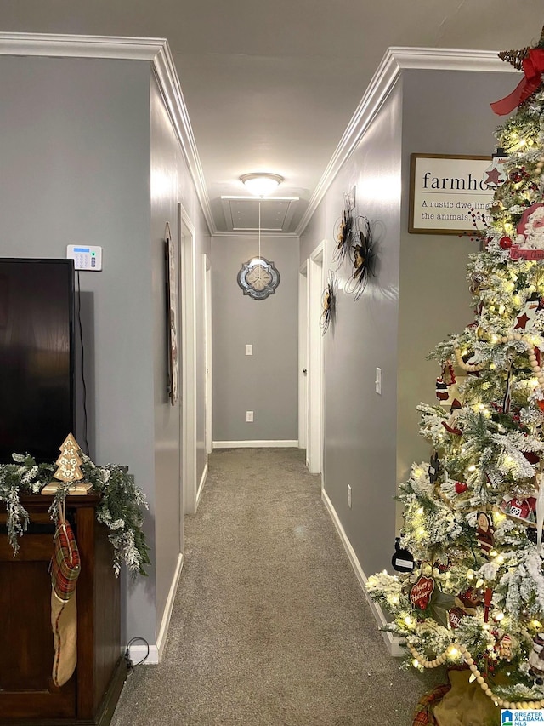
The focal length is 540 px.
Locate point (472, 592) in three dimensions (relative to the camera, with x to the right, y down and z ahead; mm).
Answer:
(562, 644, 1508)

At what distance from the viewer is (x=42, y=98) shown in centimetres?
211

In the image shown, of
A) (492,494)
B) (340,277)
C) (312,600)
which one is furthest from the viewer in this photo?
(340,277)

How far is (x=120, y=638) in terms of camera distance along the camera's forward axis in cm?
218

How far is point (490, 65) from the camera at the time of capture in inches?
87.7

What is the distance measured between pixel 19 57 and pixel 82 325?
1.07 meters

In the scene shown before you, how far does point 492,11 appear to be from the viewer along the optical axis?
6.22ft

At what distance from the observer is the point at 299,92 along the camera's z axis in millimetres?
2555

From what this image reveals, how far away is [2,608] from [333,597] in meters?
1.65

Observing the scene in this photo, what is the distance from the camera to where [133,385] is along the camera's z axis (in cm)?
219

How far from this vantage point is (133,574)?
2207mm

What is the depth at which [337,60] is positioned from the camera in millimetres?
2244

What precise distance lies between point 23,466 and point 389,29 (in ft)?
6.79

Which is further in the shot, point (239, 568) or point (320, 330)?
point (320, 330)

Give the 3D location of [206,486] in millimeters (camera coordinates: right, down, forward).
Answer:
(-568, 1077, 4695)

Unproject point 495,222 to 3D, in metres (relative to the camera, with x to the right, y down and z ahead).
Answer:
(0.60, -0.37, 1.43)

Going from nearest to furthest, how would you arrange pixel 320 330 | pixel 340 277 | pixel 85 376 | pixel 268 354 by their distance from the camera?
pixel 85 376 → pixel 340 277 → pixel 320 330 → pixel 268 354

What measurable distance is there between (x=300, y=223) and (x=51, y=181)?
3698 millimetres

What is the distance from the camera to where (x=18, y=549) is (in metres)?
1.79

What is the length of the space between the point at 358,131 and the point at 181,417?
6.08 feet

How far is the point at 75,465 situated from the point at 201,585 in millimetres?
1439

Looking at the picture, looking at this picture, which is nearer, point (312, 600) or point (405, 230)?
point (405, 230)
